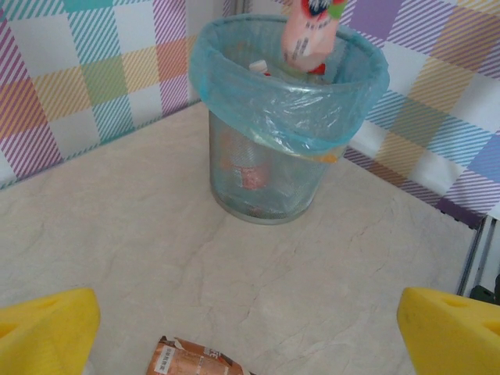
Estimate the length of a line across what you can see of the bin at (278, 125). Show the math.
Physical size ≈ 25.2 cm
Edges: (192, 55), (341, 154)
Size in pixels = √((341 - 192)² + (154 - 55)²) = 179 px
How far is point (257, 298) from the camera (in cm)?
46.1
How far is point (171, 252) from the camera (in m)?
0.50
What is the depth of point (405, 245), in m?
0.57
